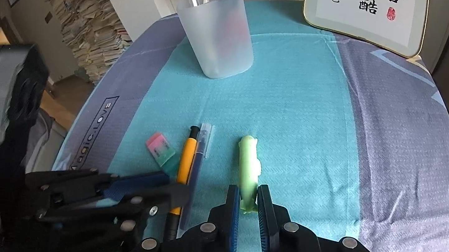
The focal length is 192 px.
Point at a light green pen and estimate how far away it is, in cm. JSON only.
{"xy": [248, 164], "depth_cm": 13.9}
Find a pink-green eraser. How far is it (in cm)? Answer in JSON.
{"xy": [160, 149], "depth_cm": 16.8}
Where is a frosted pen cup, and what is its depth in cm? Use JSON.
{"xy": [217, 34], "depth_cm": 16.8}
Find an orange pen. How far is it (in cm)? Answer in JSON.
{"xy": [185, 158], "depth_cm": 15.7}
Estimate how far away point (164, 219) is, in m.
0.141
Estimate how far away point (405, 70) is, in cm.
18.0
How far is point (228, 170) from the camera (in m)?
0.155
